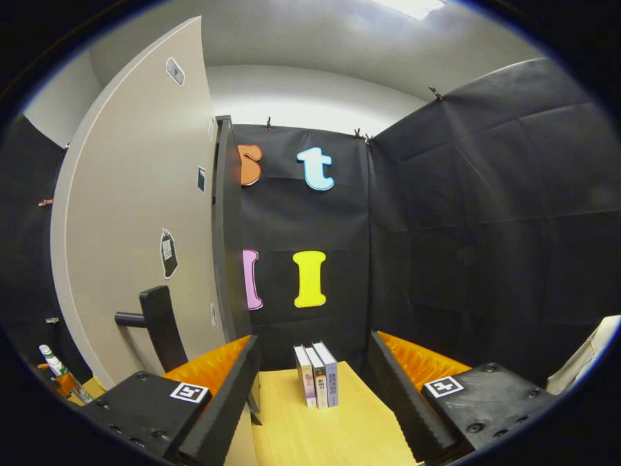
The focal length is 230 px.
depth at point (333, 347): 100.7 cm
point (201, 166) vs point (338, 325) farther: point (338, 325)
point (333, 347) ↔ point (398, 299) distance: 44.3 cm
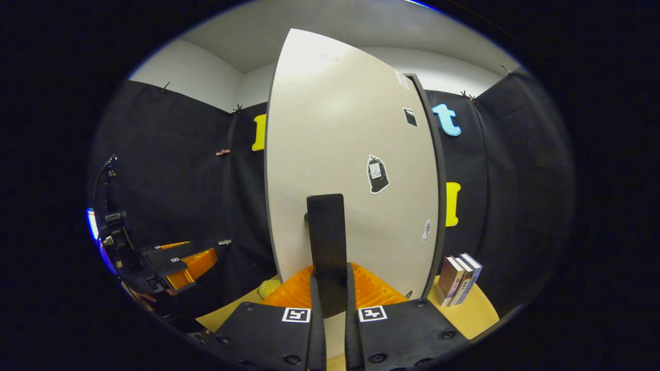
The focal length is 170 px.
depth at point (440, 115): 75.5 cm
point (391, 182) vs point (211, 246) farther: point (211, 246)
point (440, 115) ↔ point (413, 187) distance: 92.7 cm
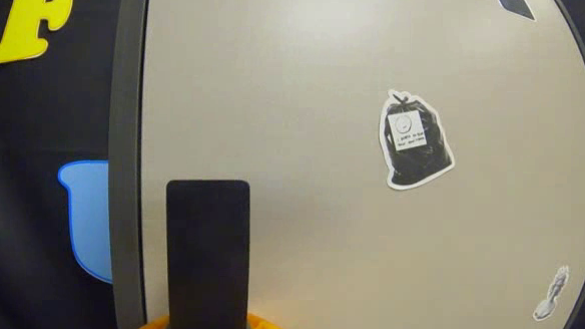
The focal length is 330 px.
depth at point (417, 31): 18.1 cm
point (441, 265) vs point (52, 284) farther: point (52, 284)
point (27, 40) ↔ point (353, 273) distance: 81.1 cm
